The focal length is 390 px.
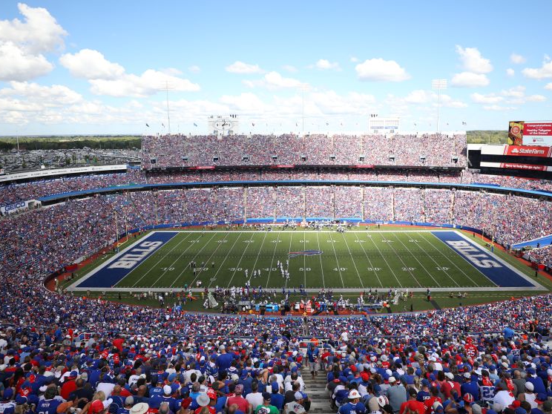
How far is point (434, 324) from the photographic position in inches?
601

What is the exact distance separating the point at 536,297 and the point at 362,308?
844cm

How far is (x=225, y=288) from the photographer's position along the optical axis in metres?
23.8

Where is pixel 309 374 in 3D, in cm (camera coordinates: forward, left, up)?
(951, -84, -400)

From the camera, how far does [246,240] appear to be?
34572 mm

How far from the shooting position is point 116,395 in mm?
5858

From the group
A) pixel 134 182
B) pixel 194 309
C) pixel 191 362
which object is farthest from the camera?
pixel 134 182

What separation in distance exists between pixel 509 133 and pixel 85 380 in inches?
1927

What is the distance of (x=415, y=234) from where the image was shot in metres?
35.9

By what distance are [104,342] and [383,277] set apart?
1827cm

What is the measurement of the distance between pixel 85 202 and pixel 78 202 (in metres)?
0.65

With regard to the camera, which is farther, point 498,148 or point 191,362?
point 498,148

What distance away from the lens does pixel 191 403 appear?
5717 mm

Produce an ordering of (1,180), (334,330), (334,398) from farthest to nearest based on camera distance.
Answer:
(1,180) > (334,330) > (334,398)

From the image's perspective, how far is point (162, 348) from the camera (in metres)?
11.1

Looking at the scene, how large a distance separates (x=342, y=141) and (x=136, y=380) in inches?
1844

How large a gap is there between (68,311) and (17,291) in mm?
4568

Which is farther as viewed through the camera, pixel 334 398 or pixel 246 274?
pixel 246 274

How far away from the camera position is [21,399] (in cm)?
549

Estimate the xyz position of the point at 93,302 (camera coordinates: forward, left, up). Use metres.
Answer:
(18.78, 8.40, -4.36)

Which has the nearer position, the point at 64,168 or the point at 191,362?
the point at 191,362

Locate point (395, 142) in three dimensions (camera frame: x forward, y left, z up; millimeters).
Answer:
(49514, -15848, 8569)

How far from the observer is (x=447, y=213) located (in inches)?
1563
